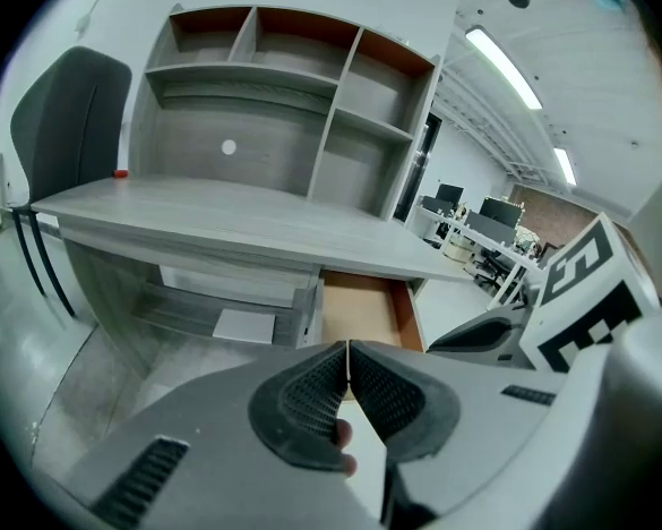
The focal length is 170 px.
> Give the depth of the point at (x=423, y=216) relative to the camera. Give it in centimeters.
330.9
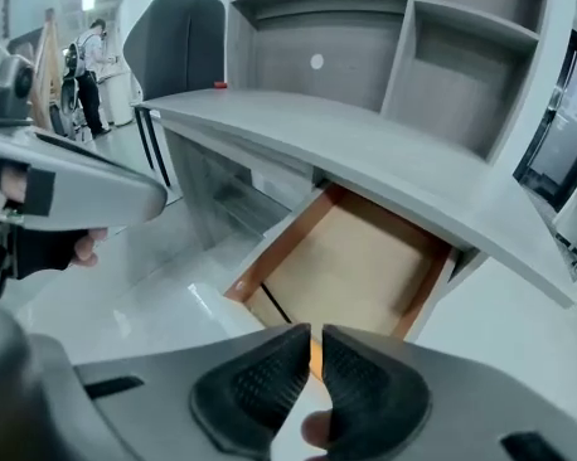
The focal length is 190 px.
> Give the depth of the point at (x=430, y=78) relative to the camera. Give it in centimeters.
31.0
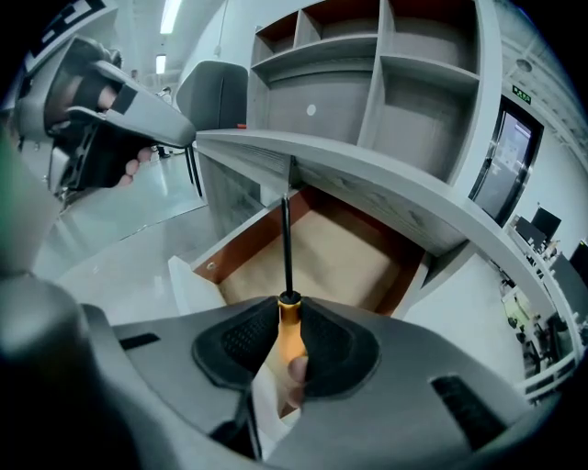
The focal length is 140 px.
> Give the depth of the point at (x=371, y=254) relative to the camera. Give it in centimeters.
18.3
